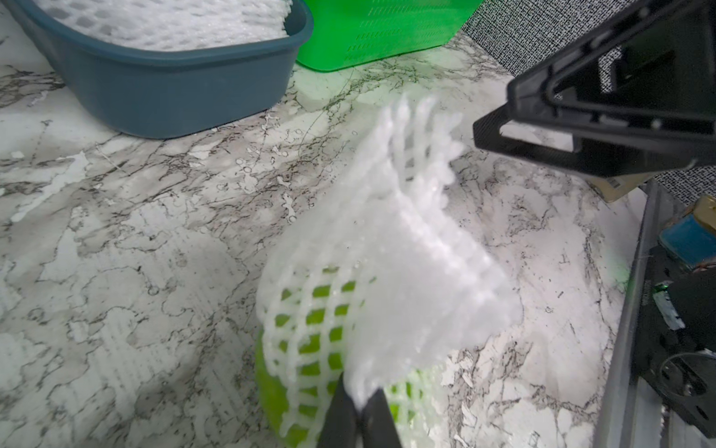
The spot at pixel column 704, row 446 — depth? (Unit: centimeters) It's roughly 24.1 cm from the lens.
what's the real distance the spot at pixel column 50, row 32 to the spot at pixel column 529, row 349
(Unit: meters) They're about 0.318 m apart.
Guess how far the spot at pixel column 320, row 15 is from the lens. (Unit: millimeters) Somewhere near 237 mm.
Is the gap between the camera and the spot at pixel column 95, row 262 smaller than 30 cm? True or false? true
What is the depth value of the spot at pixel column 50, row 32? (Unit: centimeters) 12.9 cm.
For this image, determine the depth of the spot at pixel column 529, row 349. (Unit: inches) Approximately 8.8 in.
